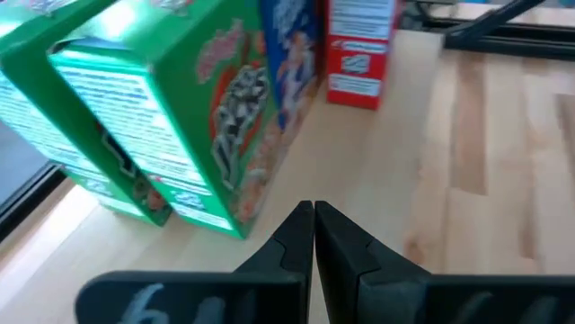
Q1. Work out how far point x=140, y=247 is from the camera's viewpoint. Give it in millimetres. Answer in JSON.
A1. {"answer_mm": 175}

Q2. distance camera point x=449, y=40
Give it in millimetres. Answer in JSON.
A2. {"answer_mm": 510}

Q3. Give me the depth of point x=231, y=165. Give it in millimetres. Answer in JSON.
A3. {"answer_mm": 135}

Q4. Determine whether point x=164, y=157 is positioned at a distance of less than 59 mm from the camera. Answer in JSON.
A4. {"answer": false}

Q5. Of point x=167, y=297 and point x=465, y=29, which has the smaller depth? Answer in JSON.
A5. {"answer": "point x=167, y=297"}

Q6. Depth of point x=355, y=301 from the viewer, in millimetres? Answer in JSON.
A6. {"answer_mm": 62}

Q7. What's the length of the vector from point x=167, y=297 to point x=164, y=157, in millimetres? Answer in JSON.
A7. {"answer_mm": 88}

